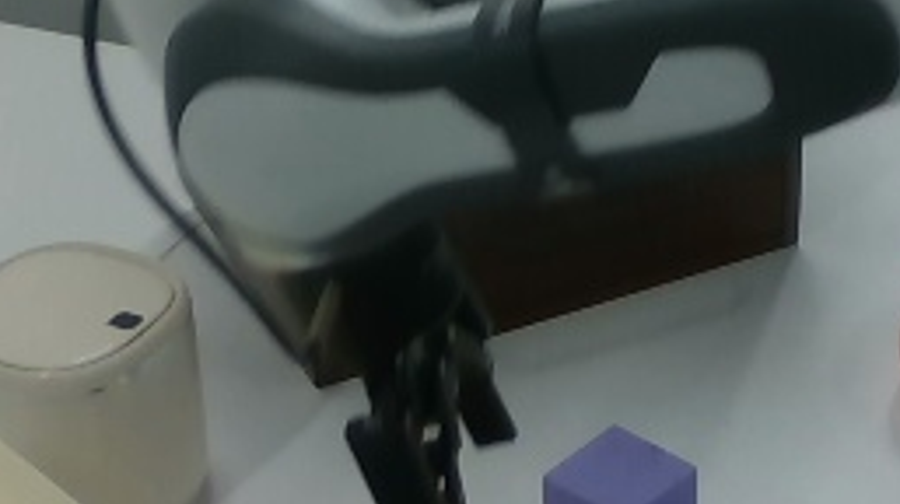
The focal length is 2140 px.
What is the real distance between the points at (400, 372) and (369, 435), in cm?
3.4
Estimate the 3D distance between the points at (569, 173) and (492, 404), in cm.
33.3
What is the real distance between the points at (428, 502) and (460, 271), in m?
0.099
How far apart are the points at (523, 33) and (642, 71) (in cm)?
3.9
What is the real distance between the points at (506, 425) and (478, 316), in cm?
5.5
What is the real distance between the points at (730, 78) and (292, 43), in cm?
14.5
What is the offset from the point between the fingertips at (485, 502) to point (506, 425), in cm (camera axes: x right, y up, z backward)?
1.1, 3.3, -2.9
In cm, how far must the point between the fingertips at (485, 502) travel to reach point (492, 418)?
4.6
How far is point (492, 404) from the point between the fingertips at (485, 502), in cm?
4.9
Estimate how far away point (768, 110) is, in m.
0.647
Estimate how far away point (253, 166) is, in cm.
71.1
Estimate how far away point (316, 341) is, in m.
0.907
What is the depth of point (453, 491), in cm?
91.0
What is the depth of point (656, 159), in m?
0.671
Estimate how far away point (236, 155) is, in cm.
71.1
